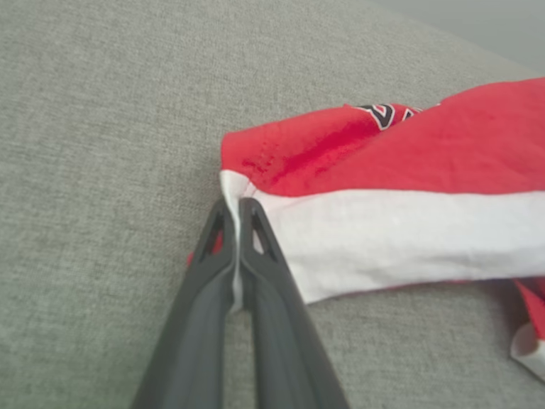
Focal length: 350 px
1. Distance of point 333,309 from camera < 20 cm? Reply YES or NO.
YES
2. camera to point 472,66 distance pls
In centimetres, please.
Roughly 28.3 cm from the viewpoint.
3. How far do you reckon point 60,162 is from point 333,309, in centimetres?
It's about 10.1 cm.
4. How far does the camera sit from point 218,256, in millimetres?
I'd estimate 79 mm.
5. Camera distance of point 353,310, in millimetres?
The camera is 120 mm from point 353,310.
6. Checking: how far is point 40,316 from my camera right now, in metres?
Estimated at 0.085 m.
